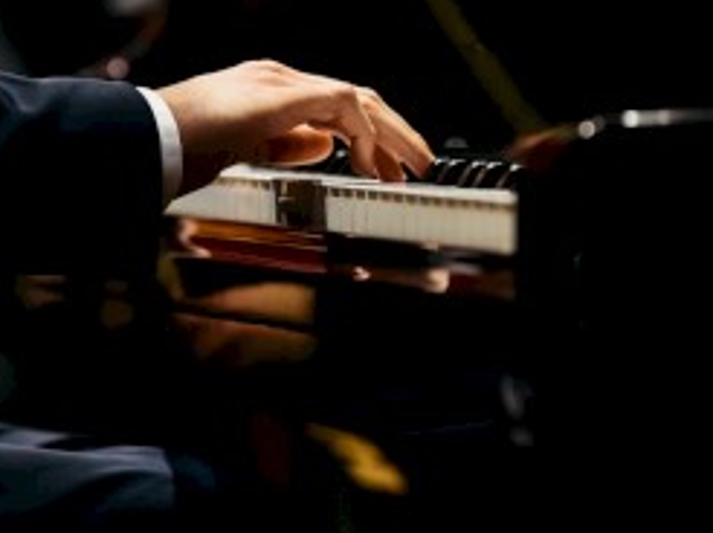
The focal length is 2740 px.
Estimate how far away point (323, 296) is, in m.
2.17
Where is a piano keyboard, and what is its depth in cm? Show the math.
Pixel: (360, 207)
Edge pixels: (178, 198), (517, 221)
Apparent size = √((517 − 178)² + (221 − 198)²) = 340 px
True size ≈ 26.0 cm
Distance = focal length × true size ÷ apparent size = 2740 × 26.0 ÷ 340 = 209.5 cm
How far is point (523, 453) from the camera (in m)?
2.00
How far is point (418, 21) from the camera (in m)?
2.50
